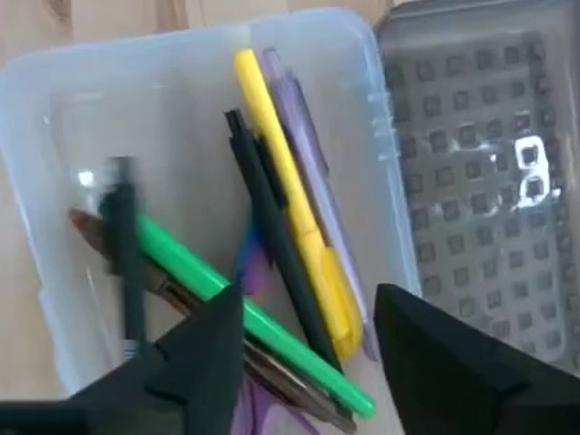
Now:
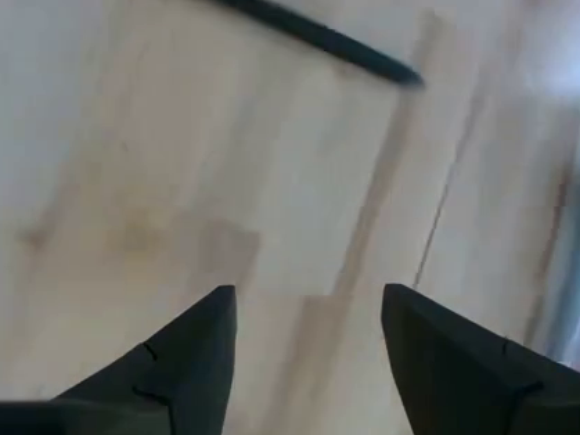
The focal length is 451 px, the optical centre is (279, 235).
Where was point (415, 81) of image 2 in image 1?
out of view
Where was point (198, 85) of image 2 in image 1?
out of view
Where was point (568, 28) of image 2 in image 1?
out of view
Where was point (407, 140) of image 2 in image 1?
out of view
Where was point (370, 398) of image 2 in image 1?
out of view
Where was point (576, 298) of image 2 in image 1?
hidden
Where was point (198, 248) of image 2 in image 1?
out of view
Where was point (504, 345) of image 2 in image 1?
on the gripper
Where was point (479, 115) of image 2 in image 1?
out of view
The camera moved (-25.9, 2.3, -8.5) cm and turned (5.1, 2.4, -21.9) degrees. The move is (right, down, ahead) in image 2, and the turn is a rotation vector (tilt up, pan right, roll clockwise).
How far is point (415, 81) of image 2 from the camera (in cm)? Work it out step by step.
Same point in image 1: out of view, so can't triangulate
Depth ~ 23.4 cm
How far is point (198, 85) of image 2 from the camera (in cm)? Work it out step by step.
Same point in image 1: out of view, so can't triangulate
Depth ~ 20.2 cm
